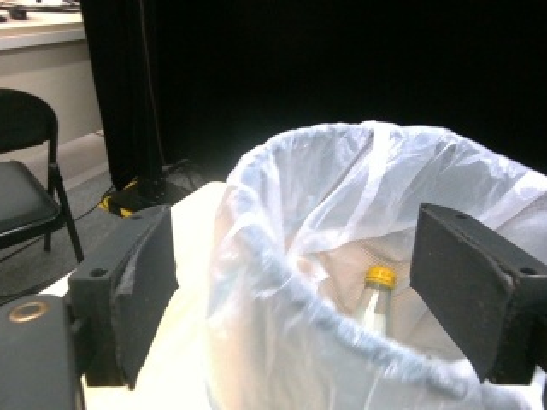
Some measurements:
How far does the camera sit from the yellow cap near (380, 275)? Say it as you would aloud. thirty-six centimetres
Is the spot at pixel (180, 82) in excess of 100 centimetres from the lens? yes
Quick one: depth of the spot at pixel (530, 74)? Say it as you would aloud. one hundred seven centimetres
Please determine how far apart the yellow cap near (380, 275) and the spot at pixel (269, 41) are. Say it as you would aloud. one hundred twenty-two centimetres
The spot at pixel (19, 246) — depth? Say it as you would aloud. one hundred thirty-seven centimetres
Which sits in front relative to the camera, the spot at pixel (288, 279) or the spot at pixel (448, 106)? the spot at pixel (288, 279)
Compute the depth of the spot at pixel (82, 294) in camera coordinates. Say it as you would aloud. six centimetres
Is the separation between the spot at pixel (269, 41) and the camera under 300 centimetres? yes
